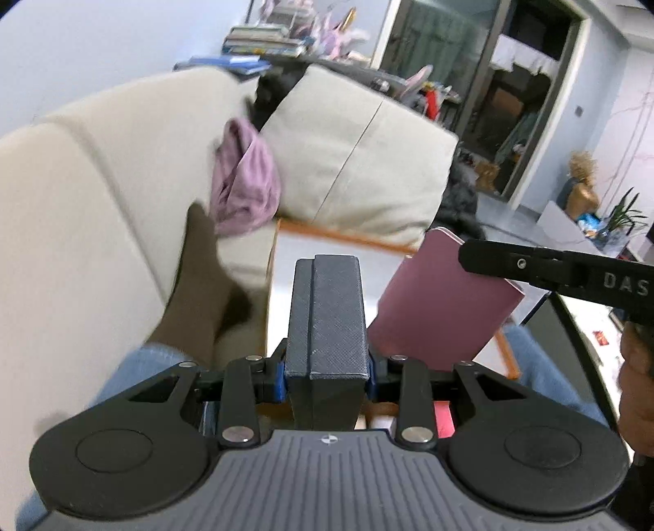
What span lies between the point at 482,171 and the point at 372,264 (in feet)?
10.28

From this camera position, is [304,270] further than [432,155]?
No

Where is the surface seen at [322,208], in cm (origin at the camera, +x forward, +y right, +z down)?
(58.6, -1.5, -12.6)

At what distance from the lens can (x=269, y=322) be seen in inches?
11.21

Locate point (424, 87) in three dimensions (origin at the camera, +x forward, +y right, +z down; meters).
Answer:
(1.658, 0.621, -1.211)

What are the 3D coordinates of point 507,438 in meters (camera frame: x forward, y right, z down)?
(0.053, 0.040, 0.037)

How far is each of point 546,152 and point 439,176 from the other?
2444mm

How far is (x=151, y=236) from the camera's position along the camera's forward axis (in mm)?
362

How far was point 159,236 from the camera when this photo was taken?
15.02 inches

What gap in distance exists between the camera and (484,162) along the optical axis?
307.5cm

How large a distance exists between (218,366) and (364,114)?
599mm

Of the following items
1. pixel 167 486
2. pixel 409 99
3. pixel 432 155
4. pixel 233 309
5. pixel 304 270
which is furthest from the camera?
pixel 409 99

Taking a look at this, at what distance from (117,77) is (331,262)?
27.52 inches

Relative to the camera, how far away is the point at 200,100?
503mm

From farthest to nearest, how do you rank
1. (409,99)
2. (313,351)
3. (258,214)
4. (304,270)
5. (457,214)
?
(409,99) → (457,214) → (258,214) → (304,270) → (313,351)

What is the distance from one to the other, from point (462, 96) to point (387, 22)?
0.91 meters

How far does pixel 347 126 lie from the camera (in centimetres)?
61.7

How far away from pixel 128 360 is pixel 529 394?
0.33m

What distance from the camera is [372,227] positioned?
60.6 cm

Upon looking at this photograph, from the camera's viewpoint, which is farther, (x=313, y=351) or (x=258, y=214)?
(x=258, y=214)

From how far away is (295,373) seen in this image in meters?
0.10

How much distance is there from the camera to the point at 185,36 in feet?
2.04

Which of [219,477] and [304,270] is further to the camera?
[304,270]
